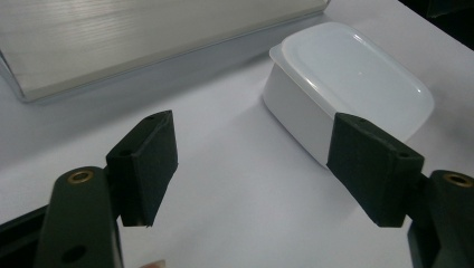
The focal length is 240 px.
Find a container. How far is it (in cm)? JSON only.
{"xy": [334, 75], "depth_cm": 19.6}
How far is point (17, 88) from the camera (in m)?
0.180
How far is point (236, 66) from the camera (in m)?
0.267
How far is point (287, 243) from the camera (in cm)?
17.8
